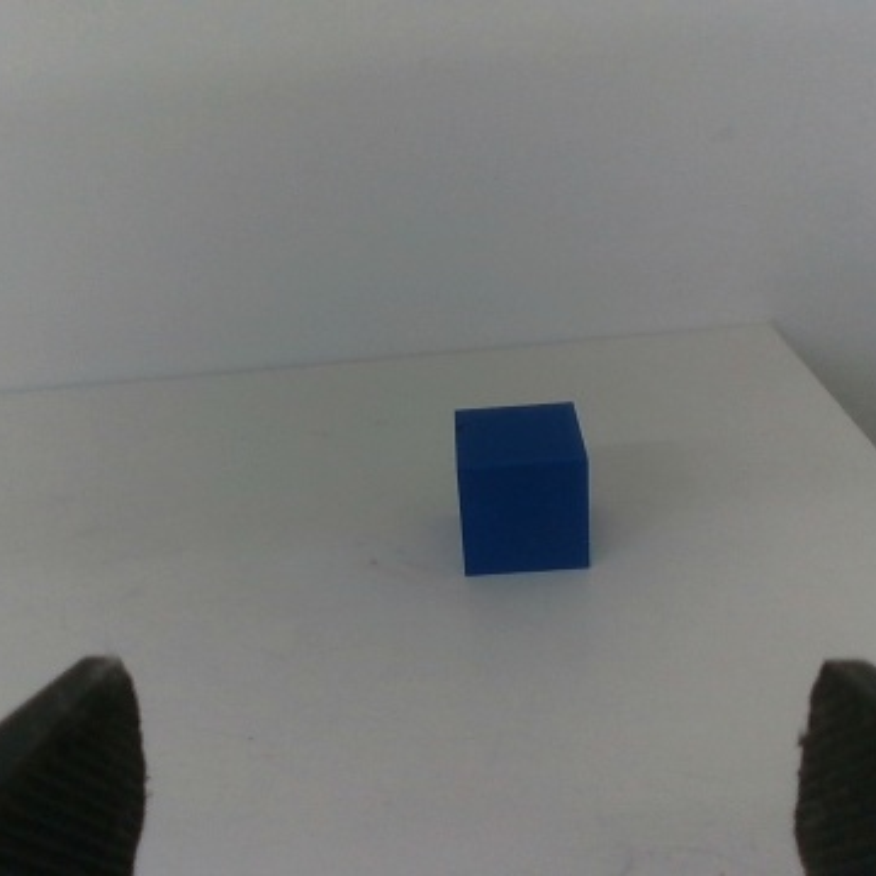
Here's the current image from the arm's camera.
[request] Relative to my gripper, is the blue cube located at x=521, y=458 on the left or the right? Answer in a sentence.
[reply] For alignment with the blue cube located at x=521, y=458, the direction of travel is right.
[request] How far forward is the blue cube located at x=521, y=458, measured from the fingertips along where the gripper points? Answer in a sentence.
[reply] The remaining forward travel before the fingers are even with the blue cube located at x=521, y=458 is 301 mm.
